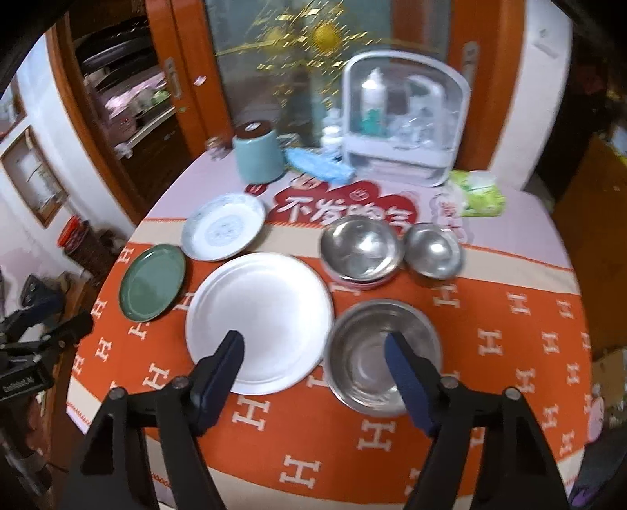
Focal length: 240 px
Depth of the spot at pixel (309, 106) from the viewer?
54.5 cm

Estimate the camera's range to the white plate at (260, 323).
34.5 cm

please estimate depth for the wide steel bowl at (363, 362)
30.6 cm

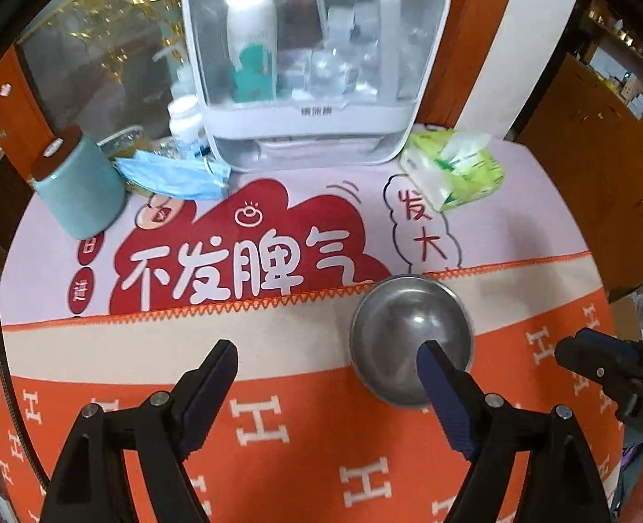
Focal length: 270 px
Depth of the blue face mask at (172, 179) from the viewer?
28.4 cm

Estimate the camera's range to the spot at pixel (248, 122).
24.5 cm

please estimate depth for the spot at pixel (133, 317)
23.4 cm

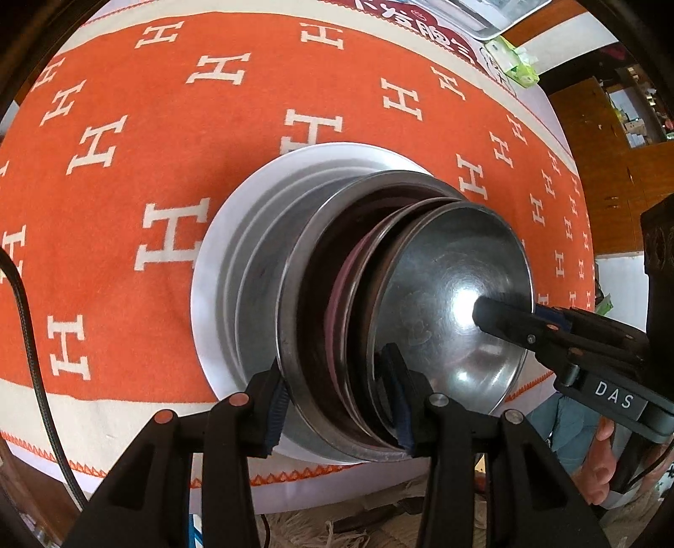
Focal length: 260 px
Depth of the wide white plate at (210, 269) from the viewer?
12.6 cm

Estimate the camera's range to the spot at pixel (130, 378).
11.7 cm

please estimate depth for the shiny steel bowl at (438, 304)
12.9 cm

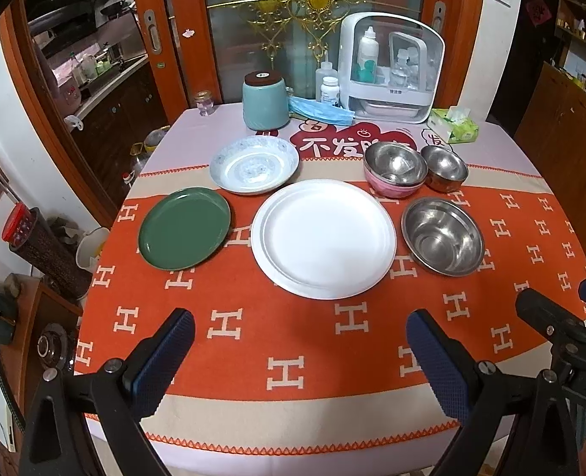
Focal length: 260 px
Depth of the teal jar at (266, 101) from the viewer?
52.9 cm

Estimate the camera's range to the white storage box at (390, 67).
52.7 cm

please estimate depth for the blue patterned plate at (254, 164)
51.2 cm

